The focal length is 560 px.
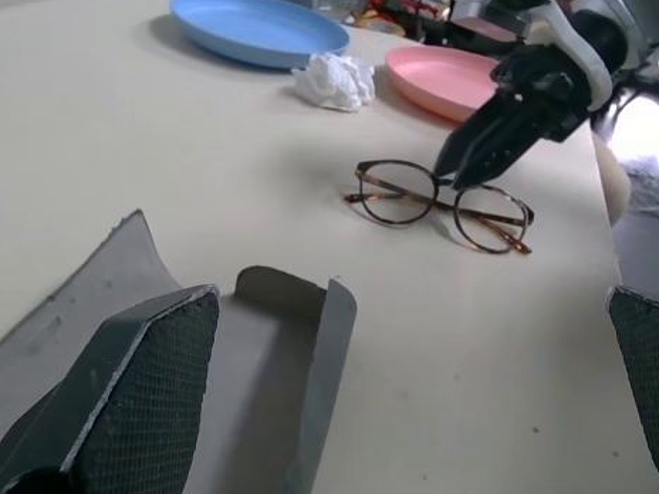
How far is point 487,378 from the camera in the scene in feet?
0.867

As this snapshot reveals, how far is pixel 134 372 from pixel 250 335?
0.181 meters

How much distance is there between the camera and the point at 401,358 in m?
0.265

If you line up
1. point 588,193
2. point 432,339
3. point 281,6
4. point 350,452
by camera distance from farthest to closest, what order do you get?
point 281,6 > point 588,193 > point 432,339 > point 350,452

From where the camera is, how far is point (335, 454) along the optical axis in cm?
21.5

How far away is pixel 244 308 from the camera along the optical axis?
0.865ft

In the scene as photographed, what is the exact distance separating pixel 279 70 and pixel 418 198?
24.9 centimetres

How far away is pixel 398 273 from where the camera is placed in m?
0.324

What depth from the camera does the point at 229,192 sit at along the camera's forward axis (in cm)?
36.2

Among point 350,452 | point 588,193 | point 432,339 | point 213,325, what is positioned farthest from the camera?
point 588,193

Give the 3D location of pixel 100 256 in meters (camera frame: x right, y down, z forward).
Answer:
(-0.102, 0.004, 0.256)

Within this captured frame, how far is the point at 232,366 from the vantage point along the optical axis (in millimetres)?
234

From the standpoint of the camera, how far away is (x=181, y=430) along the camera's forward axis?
0.083 m

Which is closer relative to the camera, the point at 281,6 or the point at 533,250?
the point at 533,250

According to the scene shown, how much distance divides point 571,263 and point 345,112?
0.243 meters

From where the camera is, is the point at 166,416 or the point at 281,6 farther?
the point at 281,6

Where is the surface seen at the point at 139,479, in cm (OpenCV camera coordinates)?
(-2.3, 2.9, 6.9)

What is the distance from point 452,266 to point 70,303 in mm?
210

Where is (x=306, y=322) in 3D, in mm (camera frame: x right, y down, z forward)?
(-10, 35, 260)

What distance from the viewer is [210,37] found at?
0.539 m

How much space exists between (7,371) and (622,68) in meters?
0.370

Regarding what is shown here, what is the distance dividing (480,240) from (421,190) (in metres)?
0.066
